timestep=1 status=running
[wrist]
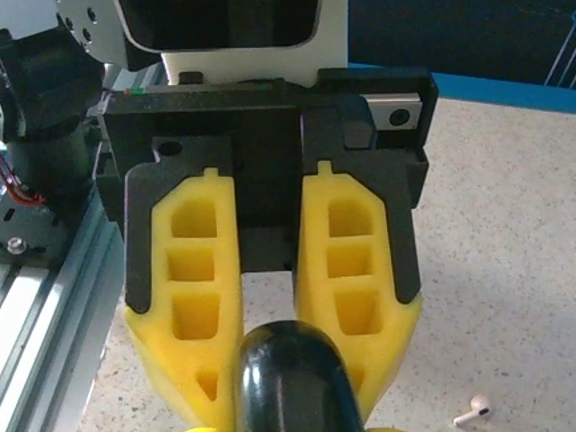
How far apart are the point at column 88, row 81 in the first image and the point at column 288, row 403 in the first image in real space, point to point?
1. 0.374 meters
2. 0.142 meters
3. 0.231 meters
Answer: 1
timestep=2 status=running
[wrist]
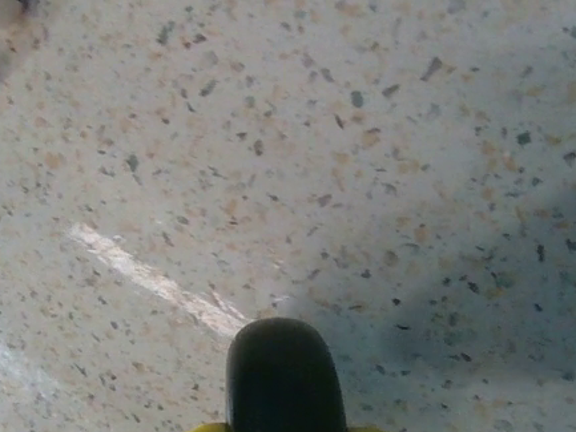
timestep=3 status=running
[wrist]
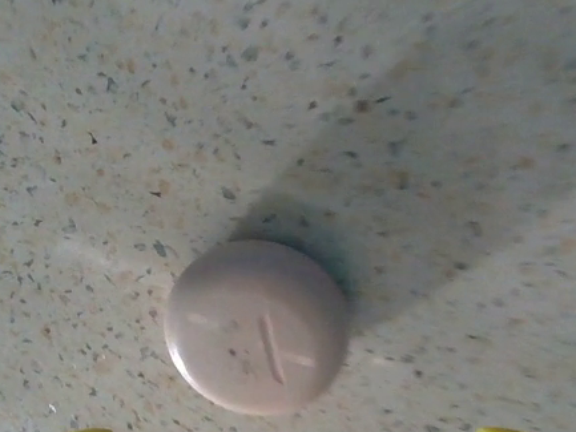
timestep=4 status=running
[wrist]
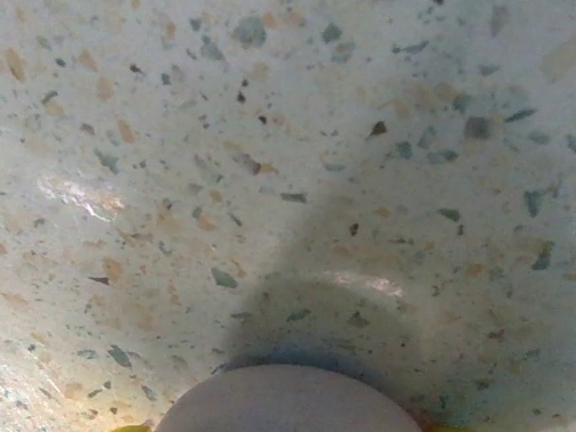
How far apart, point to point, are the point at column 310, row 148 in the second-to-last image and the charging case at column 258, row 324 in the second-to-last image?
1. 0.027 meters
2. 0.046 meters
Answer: 2
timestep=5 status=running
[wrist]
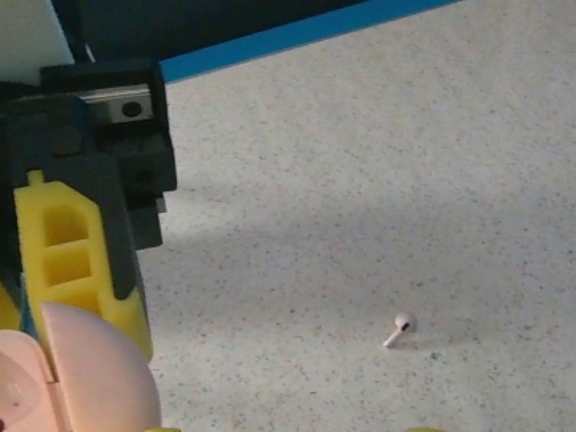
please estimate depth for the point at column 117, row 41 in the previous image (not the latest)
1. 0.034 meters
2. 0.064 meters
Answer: 2
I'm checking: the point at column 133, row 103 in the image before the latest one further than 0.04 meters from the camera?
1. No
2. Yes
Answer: 2
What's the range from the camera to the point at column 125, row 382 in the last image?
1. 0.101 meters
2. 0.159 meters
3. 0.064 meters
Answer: 1
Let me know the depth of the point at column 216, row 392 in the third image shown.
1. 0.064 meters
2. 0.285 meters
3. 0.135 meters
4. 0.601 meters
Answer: 3
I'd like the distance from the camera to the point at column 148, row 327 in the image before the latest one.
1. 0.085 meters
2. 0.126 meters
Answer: 1
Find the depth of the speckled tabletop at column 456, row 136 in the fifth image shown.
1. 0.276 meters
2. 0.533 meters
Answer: 2
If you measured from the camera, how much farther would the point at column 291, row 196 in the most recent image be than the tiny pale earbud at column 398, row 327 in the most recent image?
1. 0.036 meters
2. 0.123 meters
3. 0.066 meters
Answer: 2
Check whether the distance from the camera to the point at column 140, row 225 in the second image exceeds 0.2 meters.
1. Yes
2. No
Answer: 2
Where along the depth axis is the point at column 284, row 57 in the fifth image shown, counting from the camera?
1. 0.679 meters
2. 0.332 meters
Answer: 1
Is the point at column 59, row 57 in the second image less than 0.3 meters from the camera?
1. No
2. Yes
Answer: 2
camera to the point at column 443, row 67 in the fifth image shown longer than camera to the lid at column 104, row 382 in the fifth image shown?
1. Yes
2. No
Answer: 1
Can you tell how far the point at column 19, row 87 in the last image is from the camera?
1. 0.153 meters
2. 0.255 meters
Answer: 1
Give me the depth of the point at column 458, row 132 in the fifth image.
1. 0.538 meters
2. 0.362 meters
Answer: 1
